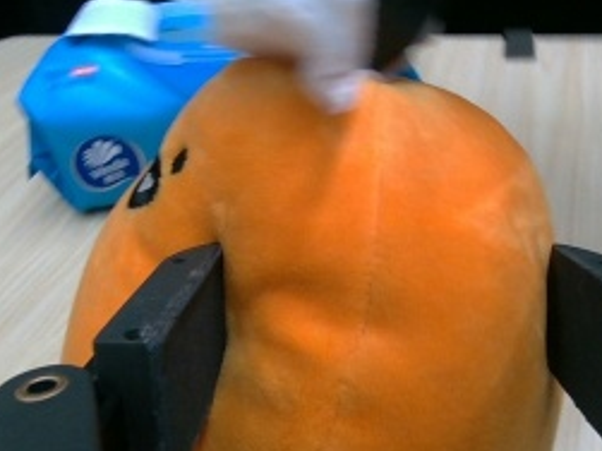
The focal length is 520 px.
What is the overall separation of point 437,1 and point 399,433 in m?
0.08

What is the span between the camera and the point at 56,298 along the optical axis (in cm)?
24.9

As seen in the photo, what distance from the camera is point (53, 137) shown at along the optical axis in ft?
0.86

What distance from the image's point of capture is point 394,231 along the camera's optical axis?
7.6 centimetres

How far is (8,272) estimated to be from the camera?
0.885 ft

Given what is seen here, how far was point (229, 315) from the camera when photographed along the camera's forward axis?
8.7cm

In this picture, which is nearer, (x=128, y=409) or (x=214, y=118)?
(x=128, y=409)

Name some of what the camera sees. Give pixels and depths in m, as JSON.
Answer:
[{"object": "orange plush toy", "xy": [372, 291], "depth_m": 0.074}, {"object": "wipe", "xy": [296, 13], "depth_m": 0.084}]

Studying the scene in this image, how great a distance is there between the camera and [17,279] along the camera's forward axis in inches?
10.40

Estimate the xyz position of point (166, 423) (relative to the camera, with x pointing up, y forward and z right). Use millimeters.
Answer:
(-24, 65, -16)

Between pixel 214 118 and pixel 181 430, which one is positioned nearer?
pixel 181 430

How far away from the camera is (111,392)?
63 millimetres

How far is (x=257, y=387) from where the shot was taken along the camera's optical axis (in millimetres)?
79

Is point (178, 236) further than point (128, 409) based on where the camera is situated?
Yes

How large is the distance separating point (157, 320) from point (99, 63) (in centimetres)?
23.7

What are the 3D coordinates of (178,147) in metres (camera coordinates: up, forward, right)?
(0.014, 0.097, -0.022)
